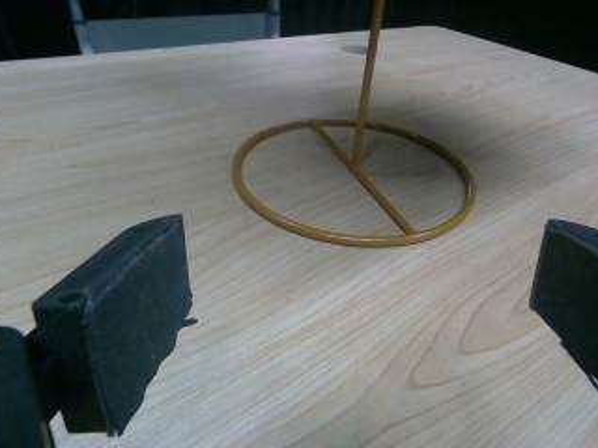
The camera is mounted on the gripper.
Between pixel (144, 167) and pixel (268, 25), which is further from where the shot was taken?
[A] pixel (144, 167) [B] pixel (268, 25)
B

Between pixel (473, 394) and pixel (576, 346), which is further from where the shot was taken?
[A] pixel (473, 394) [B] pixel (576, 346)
A

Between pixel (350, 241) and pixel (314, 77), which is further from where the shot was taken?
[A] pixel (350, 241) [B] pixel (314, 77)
B

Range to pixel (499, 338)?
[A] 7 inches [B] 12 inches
A

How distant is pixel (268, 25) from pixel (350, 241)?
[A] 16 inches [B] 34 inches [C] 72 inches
C

